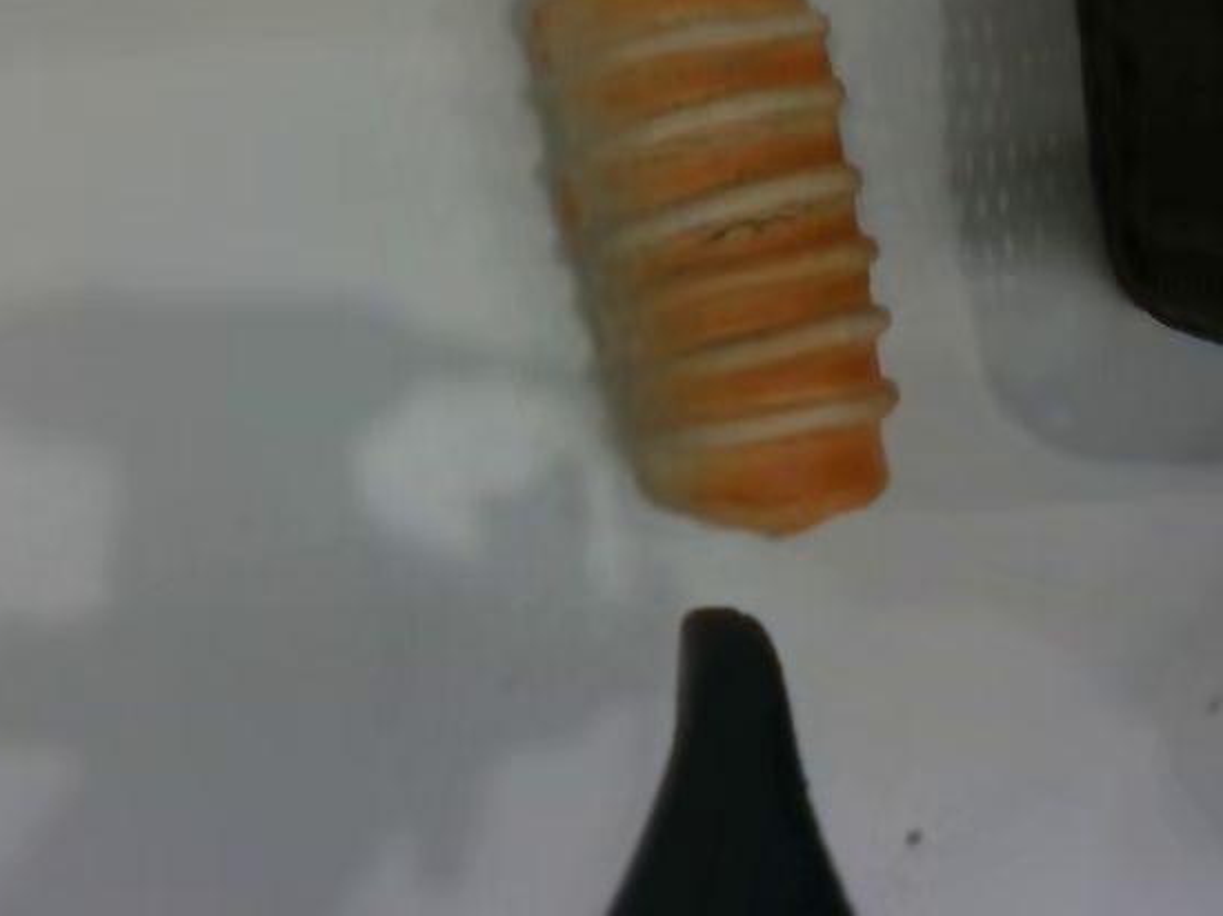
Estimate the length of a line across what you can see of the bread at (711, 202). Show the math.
Real size: about 6.5 cm
Opposite edges: (565, 232), (854, 173)
Apparent size = sqrt((854 - 565)^2 + (232 - 173)^2) = 295 px
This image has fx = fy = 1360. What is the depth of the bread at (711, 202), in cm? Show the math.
Depth = focal length * real size / apparent size = 1360 * 6.5 / 295 = 30.0 cm
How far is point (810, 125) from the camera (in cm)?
29.2
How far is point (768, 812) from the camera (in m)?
0.091
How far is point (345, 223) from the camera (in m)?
0.306
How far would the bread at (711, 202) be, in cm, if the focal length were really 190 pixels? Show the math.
Depth = focal length * real size / apparent size = 190 * 6.5 / 295 = 4.2 cm
